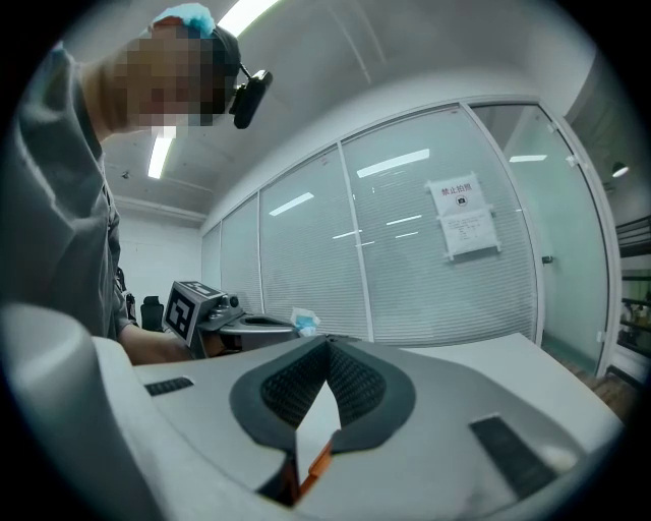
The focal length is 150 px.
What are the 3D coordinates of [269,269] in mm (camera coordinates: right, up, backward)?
(-570, -113, -1498)

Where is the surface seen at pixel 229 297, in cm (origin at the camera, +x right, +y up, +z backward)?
(-14.9, -6.2, -21.2)

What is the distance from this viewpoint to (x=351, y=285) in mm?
1043

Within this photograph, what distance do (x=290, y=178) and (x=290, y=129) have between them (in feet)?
2.55

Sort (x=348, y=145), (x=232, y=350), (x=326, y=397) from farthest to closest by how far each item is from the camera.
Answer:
1. (x=348, y=145)
2. (x=326, y=397)
3. (x=232, y=350)

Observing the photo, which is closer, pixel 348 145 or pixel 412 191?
pixel 412 191

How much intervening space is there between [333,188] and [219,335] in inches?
48.43

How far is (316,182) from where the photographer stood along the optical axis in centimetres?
126.9

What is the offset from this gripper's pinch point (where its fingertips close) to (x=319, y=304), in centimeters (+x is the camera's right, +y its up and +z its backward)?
(-3.4, -31.3, -105.8)

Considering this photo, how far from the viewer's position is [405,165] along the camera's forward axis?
2.935 feet

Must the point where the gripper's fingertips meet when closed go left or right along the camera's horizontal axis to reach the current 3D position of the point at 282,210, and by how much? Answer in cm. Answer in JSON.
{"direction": "left", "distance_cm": 42.2}

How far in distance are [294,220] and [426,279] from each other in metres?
1.15

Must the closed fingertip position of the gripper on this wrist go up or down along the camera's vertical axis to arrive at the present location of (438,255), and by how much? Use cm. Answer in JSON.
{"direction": "up", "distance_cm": 6.5}

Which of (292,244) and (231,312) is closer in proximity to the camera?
(231,312)

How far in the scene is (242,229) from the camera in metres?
1.84

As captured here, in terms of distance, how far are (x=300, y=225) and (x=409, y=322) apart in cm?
111.5

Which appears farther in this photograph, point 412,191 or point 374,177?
point 374,177

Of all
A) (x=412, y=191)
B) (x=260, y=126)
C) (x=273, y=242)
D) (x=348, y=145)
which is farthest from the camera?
(x=260, y=126)

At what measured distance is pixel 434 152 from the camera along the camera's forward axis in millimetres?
785

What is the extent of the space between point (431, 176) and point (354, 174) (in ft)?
1.83

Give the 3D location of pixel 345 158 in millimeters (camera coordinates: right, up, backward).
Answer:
(168, 834, -1142)

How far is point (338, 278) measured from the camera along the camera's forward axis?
43.28 inches

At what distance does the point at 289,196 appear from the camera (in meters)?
1.43

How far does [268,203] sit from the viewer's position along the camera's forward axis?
1600 millimetres

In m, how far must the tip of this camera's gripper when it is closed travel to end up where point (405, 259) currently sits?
0.92

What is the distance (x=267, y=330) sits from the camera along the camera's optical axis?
17.4 centimetres

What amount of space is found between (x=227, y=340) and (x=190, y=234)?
12.770 feet
